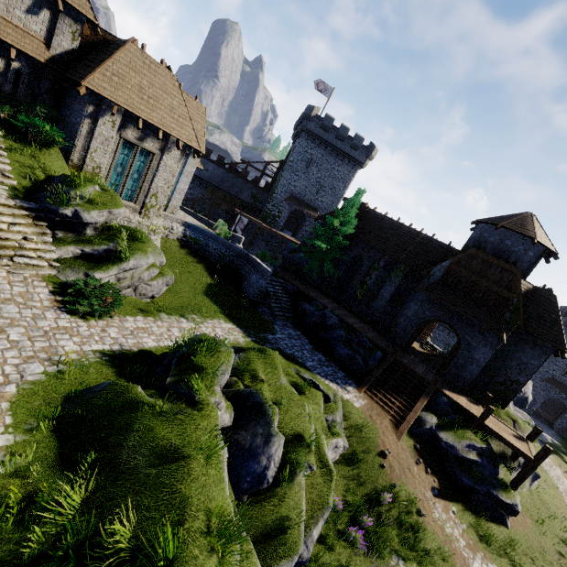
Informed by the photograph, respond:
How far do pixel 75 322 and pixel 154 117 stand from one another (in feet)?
41.9

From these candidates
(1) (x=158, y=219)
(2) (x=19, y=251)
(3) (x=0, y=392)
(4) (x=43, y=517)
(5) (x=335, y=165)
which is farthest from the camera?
(5) (x=335, y=165)

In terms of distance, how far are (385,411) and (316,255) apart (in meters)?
14.0

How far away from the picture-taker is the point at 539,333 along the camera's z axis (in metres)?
20.3

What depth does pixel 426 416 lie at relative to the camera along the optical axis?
1719 cm

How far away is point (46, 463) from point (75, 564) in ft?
6.90

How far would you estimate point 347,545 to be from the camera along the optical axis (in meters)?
10.7

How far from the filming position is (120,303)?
11.7m

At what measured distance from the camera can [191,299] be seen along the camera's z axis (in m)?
17.8

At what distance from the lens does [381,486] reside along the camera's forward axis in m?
13.4

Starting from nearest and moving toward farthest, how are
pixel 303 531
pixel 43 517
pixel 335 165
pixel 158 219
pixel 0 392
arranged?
pixel 43 517
pixel 0 392
pixel 303 531
pixel 158 219
pixel 335 165

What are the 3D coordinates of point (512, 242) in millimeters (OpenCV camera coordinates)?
(17202, -3113, 21936)

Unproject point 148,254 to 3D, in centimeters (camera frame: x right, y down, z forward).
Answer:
(-637, -140, 1390)

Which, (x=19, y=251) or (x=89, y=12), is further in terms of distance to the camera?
(x=89, y=12)

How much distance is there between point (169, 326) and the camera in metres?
13.3

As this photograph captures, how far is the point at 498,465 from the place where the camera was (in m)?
16.8

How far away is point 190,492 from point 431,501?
1419cm

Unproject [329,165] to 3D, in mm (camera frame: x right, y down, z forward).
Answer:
(6724, -17368, 42982)

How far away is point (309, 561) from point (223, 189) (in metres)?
42.6

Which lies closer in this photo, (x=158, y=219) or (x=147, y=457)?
(x=147, y=457)

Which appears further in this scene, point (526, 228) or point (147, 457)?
point (526, 228)

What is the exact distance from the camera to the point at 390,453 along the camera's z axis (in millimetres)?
14710

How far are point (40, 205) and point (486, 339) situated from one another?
2581cm
